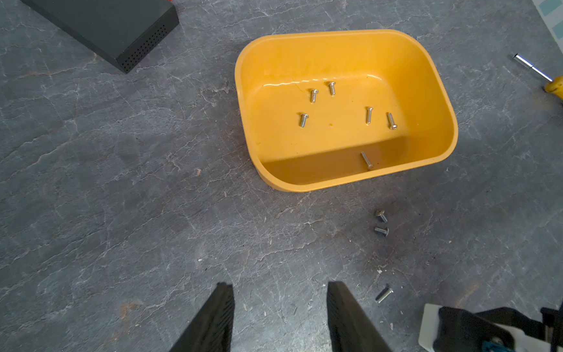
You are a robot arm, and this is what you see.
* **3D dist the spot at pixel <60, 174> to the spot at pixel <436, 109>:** 17.0 inches.
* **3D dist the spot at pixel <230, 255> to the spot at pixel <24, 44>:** 13.1 inches.
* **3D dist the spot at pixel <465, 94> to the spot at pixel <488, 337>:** 14.0 inches.
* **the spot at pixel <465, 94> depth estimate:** 14.3 inches.
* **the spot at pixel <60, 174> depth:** 8.7 inches.
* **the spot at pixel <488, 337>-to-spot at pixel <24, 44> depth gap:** 3.8 inches.
